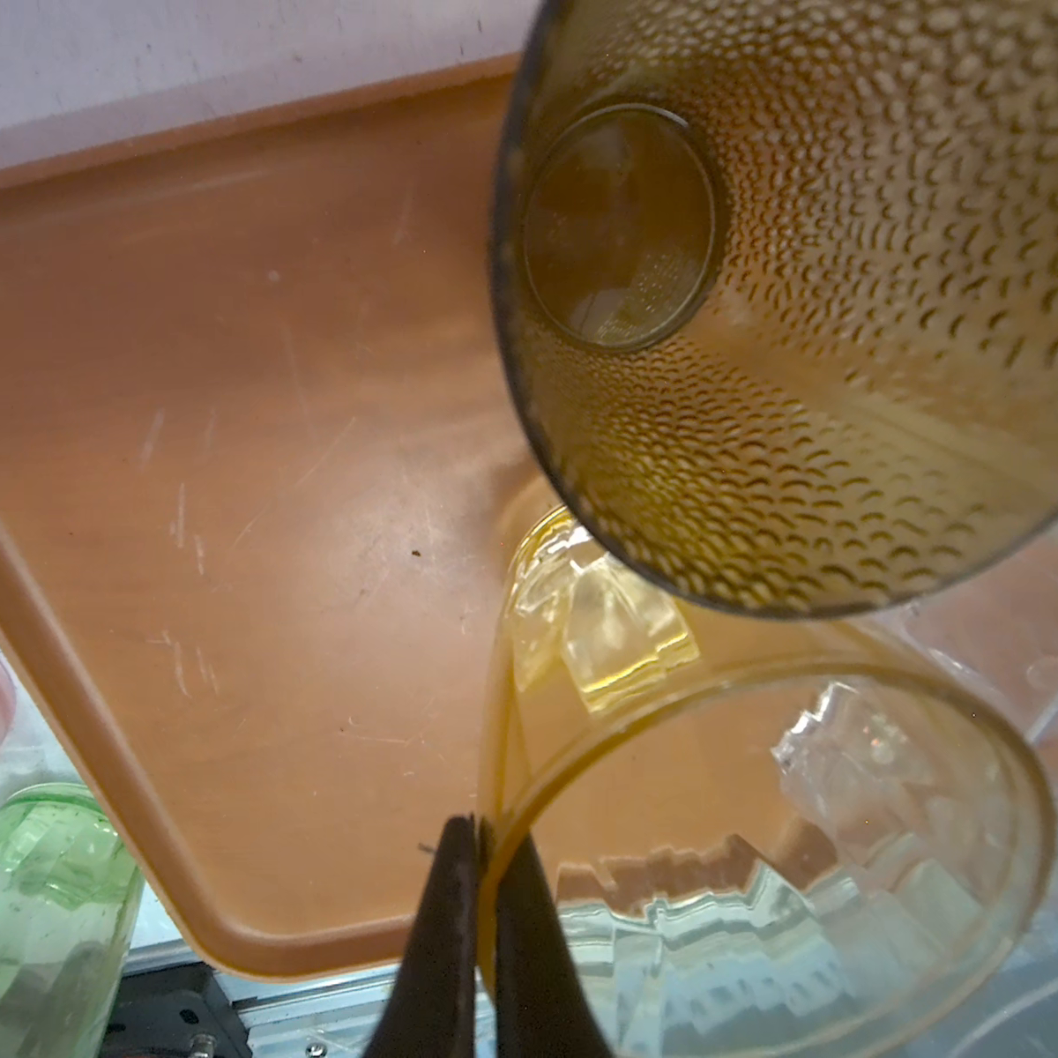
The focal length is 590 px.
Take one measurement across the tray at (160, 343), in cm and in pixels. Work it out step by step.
True size: about 27.6 cm
Edge pixels: (152, 136), (338, 968)
Apparent size = sqrt((338 - 152)^2 + (968 - 136)^2) = 853 px
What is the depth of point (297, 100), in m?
0.126
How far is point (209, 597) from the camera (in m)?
0.175
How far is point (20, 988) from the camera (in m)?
0.158
